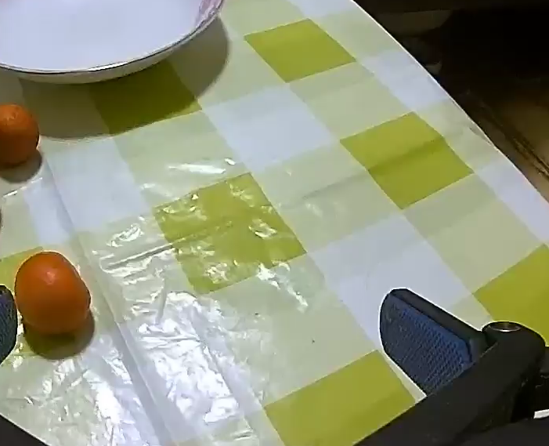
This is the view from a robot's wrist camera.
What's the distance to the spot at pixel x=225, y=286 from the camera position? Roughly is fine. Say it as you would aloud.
twenty-five centimetres
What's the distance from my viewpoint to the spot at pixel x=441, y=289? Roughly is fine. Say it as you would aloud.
twenty-six centimetres
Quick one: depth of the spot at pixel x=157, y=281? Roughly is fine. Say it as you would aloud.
twenty-five centimetres
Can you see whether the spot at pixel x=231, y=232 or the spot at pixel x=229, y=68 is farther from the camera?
the spot at pixel x=229, y=68
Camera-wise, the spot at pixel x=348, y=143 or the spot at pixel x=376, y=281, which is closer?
the spot at pixel x=376, y=281
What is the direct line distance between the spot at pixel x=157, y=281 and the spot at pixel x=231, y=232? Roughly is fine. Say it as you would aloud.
four centimetres
